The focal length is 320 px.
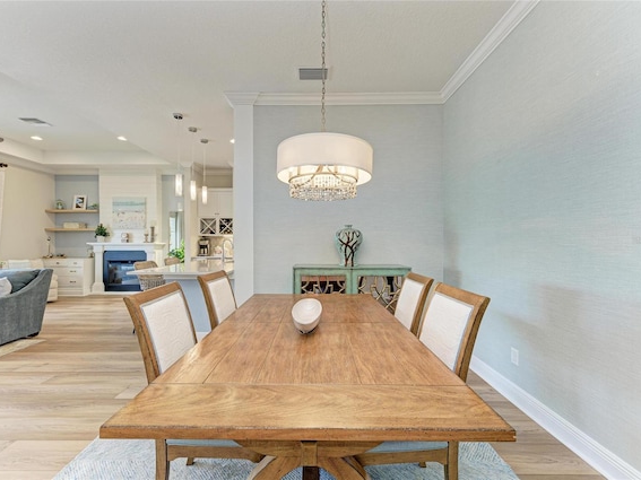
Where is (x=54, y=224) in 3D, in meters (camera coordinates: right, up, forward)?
(-5.82, 0.35, 6.94)

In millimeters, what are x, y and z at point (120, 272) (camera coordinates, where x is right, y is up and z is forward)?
(-4240, -693, 6753)

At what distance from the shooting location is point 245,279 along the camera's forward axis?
3.52 meters

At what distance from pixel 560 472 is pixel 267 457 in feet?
4.92

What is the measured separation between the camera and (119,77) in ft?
9.99

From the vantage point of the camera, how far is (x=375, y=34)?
8.06 feet

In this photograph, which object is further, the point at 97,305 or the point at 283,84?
the point at 97,305

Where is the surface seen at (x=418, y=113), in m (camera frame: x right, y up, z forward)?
(1.08, 1.39, 3.61)

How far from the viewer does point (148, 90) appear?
131 inches

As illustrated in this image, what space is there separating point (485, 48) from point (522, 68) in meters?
0.51

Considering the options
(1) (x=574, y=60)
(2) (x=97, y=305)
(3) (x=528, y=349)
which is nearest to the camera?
(1) (x=574, y=60)

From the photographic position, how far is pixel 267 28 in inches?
93.4

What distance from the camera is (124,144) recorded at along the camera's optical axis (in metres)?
5.85

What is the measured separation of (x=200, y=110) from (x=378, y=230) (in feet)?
8.34

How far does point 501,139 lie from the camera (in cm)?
250

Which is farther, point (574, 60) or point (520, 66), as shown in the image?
point (520, 66)

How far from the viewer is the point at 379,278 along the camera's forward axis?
3.32 metres

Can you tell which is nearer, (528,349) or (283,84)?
(528,349)

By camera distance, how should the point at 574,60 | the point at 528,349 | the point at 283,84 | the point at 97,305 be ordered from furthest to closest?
the point at 97,305
the point at 283,84
the point at 528,349
the point at 574,60

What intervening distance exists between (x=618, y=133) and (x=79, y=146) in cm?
752

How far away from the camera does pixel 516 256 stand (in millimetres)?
2330

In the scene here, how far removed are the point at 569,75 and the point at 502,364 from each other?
198 centimetres

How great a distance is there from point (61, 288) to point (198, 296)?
481 cm
